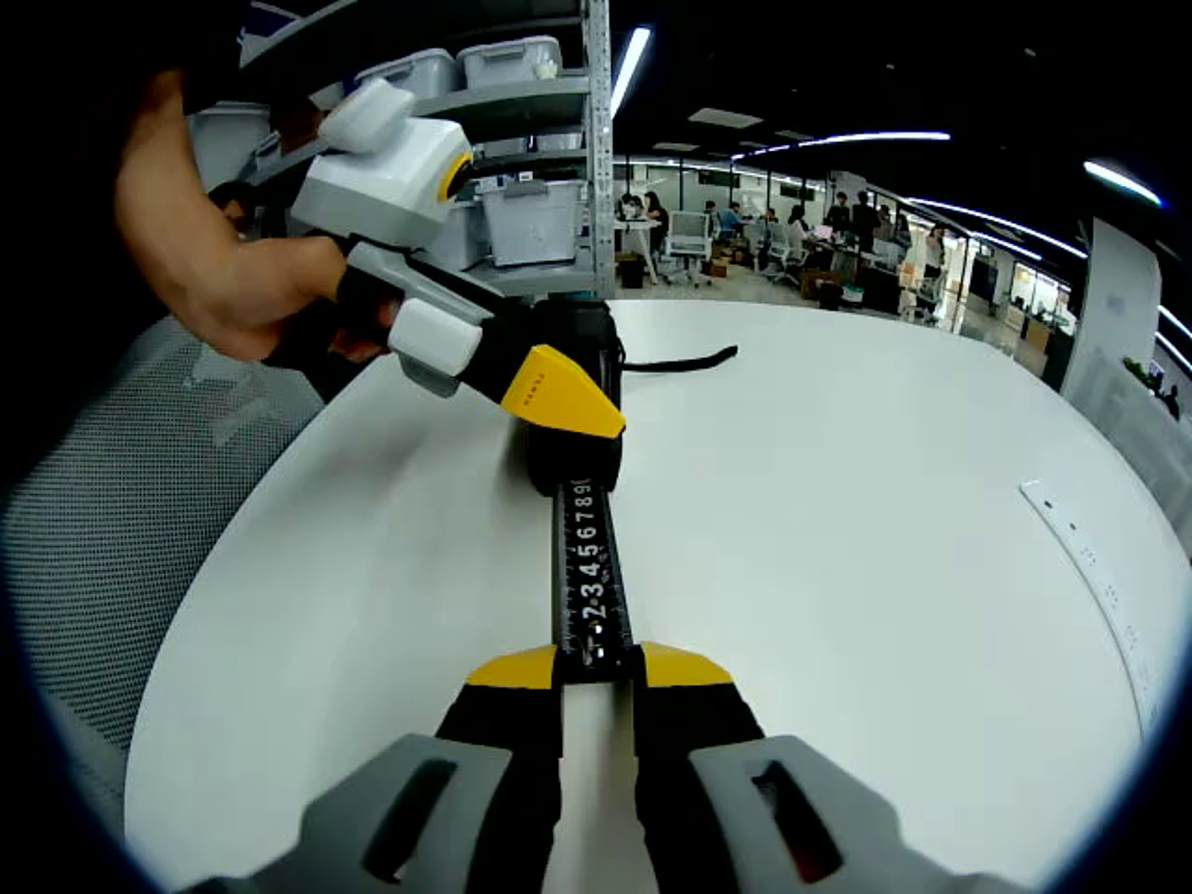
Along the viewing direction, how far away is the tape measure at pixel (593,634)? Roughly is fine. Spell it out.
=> twelve centimetres
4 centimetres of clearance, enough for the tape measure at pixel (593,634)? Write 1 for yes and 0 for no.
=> 1
